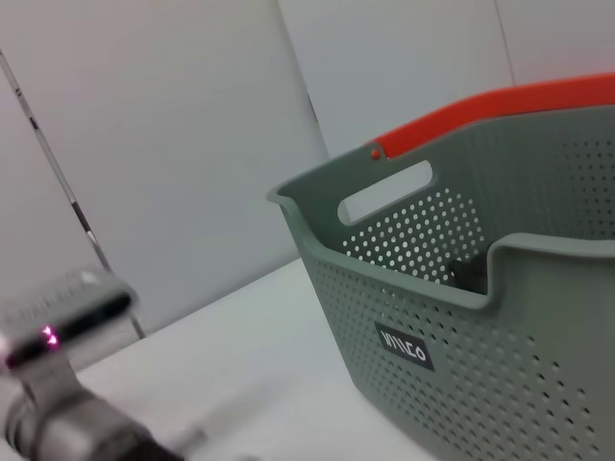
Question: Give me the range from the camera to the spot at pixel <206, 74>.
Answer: The camera is 83.0 cm from the spot at pixel <206, 74>.

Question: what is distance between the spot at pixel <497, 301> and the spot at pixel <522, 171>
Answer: Estimated: 32.3 cm.

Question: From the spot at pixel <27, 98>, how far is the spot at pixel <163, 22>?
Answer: Close to 20.3 cm.

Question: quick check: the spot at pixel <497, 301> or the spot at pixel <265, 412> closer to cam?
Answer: Closer: the spot at pixel <497, 301>

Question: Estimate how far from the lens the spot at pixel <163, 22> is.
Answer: The camera is 79.5 cm from the spot at pixel <163, 22>.

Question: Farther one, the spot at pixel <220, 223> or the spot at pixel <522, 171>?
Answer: The spot at pixel <220, 223> is further.

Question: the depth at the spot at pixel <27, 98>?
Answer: It's roughly 74.8 cm from the lens.

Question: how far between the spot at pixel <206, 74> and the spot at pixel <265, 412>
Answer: ~49.5 cm

